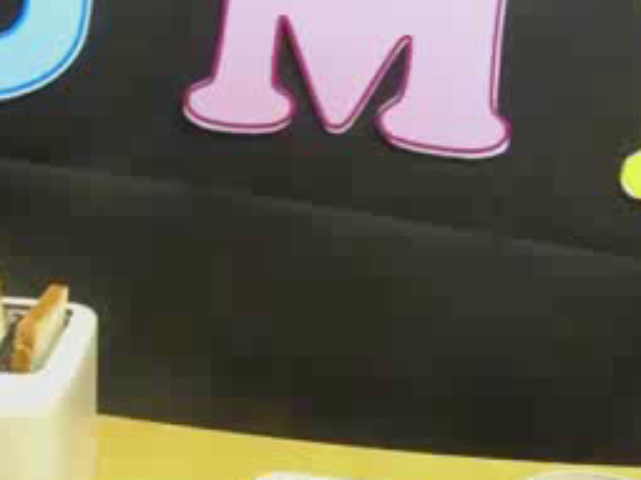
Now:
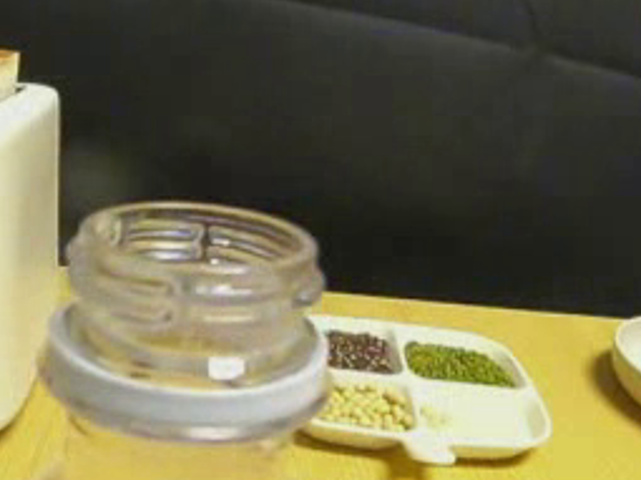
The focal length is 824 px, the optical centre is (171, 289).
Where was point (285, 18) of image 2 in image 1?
[286, 215]
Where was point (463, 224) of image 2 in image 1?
[427, 375]
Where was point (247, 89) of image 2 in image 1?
[252, 271]
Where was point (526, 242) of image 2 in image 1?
[481, 388]
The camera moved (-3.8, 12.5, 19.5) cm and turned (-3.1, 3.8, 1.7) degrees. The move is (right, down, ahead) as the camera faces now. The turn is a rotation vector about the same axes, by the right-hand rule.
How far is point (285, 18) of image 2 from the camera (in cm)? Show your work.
Same point in image 1: (286, 215)
Lens distortion: too large to triangulate
Depth by eye ≈ 66.7 cm
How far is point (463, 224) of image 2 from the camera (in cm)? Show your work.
Same point in image 1: (427, 375)
Lens distortion: too large to triangulate
Depth by eye ≈ 73.7 cm
